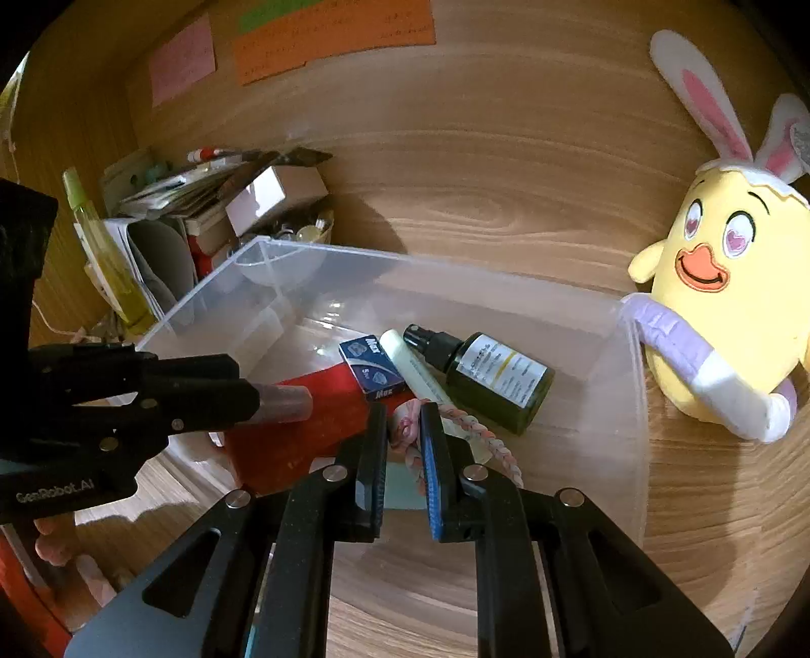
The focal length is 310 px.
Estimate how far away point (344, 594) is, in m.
0.115
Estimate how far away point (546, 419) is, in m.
0.175
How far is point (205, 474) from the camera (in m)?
0.164
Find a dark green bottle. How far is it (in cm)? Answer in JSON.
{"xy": [490, 375], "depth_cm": 15.4}
